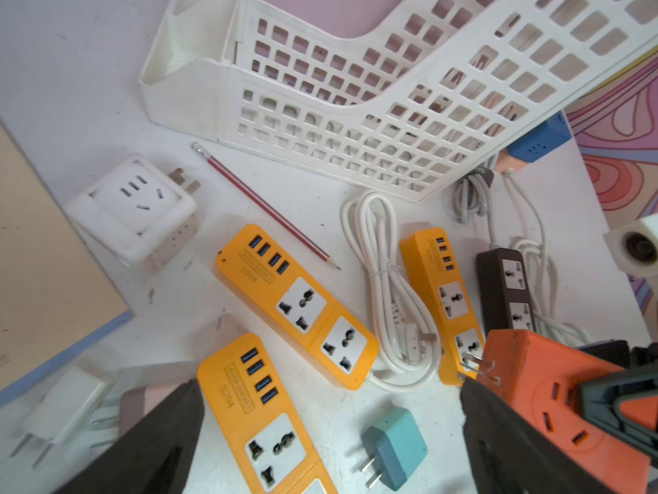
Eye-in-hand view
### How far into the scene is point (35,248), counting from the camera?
19.9 centimetres or so.

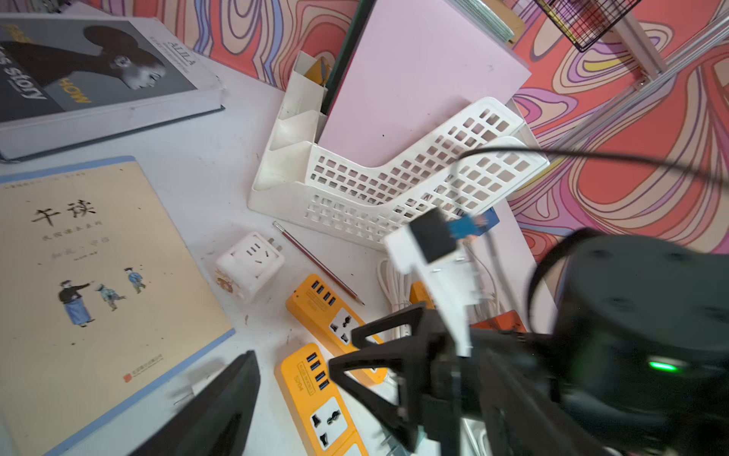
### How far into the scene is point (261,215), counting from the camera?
39.3 centimetres or so.

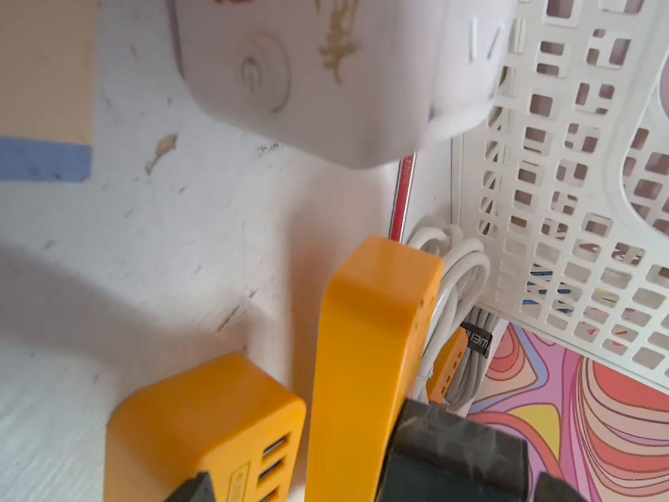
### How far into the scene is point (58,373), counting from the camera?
9.8 centimetres or so.

